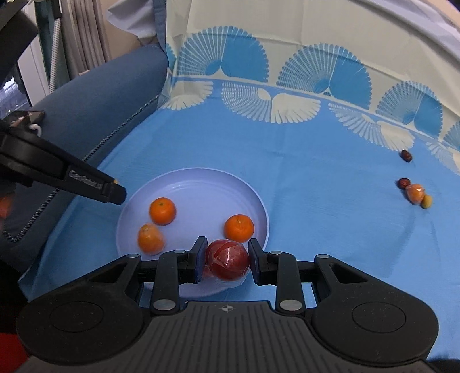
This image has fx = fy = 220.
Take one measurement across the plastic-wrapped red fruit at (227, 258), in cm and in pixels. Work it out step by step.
Real span ≈ 2.7 cm
Endpoints: (225, 281), (229, 239)
Span in pixels = √((229 − 225)² + (281 − 239)²) = 42 px
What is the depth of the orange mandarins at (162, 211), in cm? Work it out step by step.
Real span ≈ 3.9 cm
Endpoints: (162, 197), (162, 225)
Span in pixels = 225 − 197 = 28 px
Depth = focal length × real span / span in pixels = 220 × 3.9 / 28 = 30.6 cm
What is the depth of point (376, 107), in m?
0.489
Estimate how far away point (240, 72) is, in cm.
54.6
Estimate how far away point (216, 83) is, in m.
0.573
